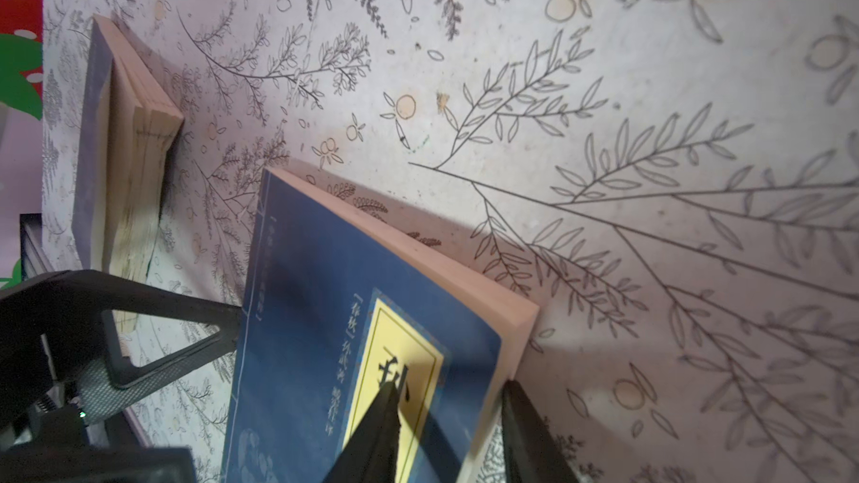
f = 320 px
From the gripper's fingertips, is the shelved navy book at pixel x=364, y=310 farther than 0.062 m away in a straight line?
Nope.
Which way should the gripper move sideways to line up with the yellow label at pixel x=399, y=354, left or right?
left
